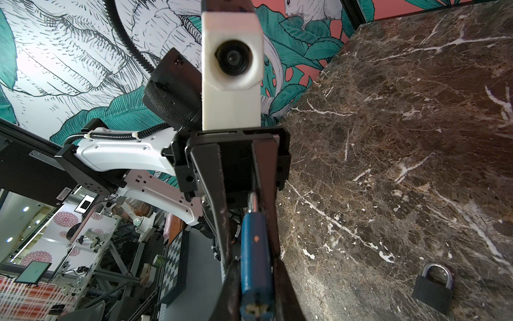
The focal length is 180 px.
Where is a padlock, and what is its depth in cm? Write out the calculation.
Pixel: (433, 294)
Opposite edges: (427, 305), (446, 267)
Span in pixels = sqrt((446 - 427)**2 + (305 - 267)**2) = 42 px
True span ~ 5.0 cm
Depth = focal length * true span / span in pixels = 180 * 5.0 / 42 = 21.4 cm
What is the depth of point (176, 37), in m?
0.563
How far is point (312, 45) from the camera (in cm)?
67.2
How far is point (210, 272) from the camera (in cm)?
57.2
